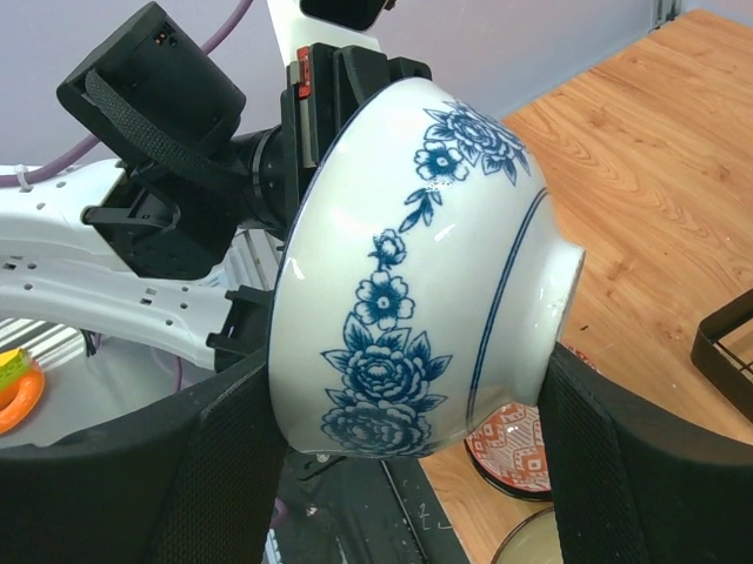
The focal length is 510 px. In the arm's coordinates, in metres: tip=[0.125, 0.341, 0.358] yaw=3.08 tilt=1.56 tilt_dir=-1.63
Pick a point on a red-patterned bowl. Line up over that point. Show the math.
Red-patterned bowl: pixel (506, 449)
Going straight down, the gripper lands at: (417, 345)
Offset right in the image: about -0.017 m (measured parallel to the ground, though from here the point appears right of the landing spot)
Offset up in the image: about 0.081 m (measured parallel to the ground, though from here the point appears below the landing spot)
Image right, in the arm's axes = (cos(yaw), sin(yaw)) = (cos(3.08), sin(3.08)) = (-0.998, 0.062)
Image up, in the arm's axes = (-sin(yaw), cos(yaw)) = (-0.062, -0.998)
Move = offset right * image right + offset up * image up = -0.017 * (-0.998, 0.062) + 0.081 * (-0.062, -0.998) = (0.012, -0.082) m
Goal = tip + move = (0.125, 0.341) + (0.012, -0.082) = (0.137, 0.259) m
Length of the move = sqrt(0.012^2 + (-0.082)^2) = 0.083 m
Lined up before moving (within 0.02 m)? 0.083 >= 0.02, so no
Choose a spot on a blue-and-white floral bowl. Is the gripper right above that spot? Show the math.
Blue-and-white floral bowl: pixel (430, 273)
Going straight down, the gripper lands at: (417, 345)
Offset right in the image: about 0.016 m
Offset up in the image: about -0.011 m (measured parallel to the ground, though from here the point appears above the landing spot)
Image right, in the arm's axes = (cos(yaw), sin(yaw)) = (cos(3.08), sin(3.08)) = (-0.998, 0.062)
Image up, in the arm's axes = (-sin(yaw), cos(yaw)) = (-0.062, -0.998)
Move = offset right * image right + offset up * image up = 0.016 * (-0.998, 0.062) + (-0.011) * (-0.062, -0.998) = (-0.015, 0.012) m
Goal = tip + move = (0.125, 0.341) + (-0.015, 0.012) = (0.110, 0.353) m
Length of the move = sqrt((-0.015)^2 + 0.012^2) = 0.019 m
Lined up (within 0.02 m)? 0.019 < 0.02, so yes
